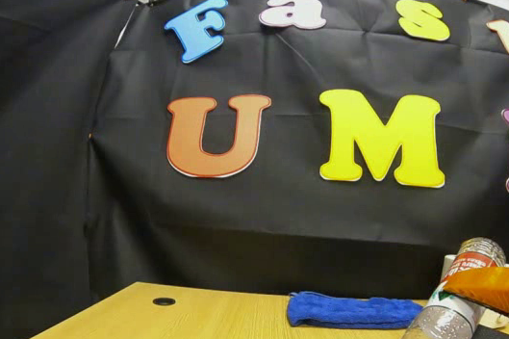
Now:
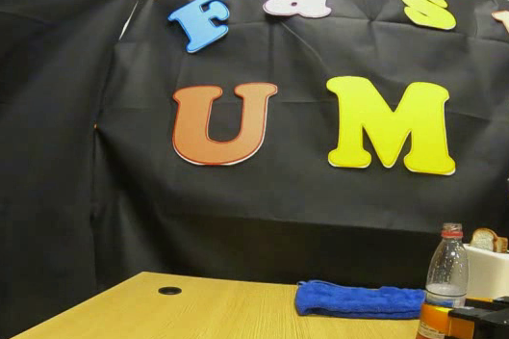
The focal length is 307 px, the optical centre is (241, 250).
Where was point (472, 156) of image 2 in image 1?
[462, 168]
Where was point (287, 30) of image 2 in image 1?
[281, 41]
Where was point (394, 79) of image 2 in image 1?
[386, 92]
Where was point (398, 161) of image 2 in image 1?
[389, 174]
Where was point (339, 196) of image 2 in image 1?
[330, 209]
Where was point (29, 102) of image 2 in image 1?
[25, 111]
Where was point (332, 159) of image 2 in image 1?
[324, 172]
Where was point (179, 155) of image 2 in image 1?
[173, 167]
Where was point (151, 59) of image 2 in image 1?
[146, 68]
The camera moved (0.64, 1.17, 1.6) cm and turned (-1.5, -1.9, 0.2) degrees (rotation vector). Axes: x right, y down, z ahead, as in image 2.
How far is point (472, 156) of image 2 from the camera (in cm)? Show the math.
Match in image 1: (462, 168)
Lens distortion: too large to triangulate
Depth by eye ≈ 62.1 cm
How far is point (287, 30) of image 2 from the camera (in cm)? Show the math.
Match in image 1: (281, 41)
Lens distortion: too large to triangulate
Depth by eye ≈ 74.5 cm
